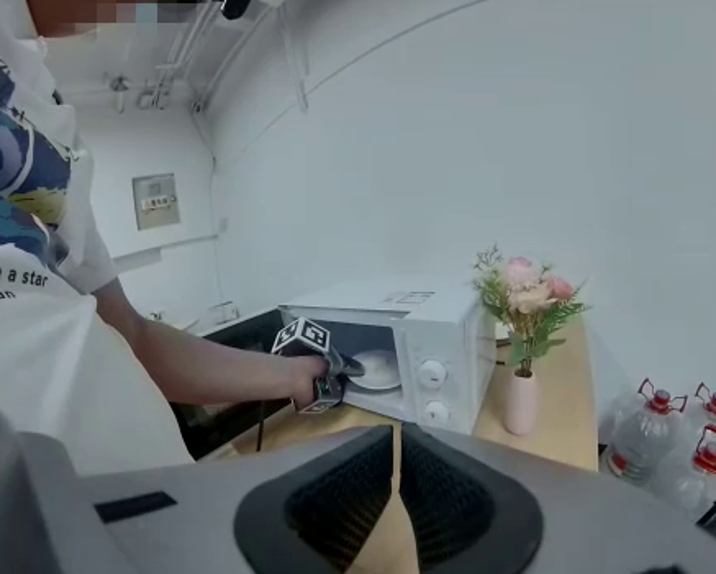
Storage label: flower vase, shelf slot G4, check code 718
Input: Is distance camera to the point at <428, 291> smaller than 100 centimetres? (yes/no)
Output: yes
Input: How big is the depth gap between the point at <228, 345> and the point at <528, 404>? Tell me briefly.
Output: Close to 16.5 centimetres.
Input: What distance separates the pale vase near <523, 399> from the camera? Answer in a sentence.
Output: That's 32.6 centimetres.
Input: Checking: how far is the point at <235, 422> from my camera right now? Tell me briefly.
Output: Maybe 48.5 centimetres.
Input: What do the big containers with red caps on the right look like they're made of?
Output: clear plastic
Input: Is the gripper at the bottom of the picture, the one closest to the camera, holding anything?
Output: No, there is nothing between its dark jaws.
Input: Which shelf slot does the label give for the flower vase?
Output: G4
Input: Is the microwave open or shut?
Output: open
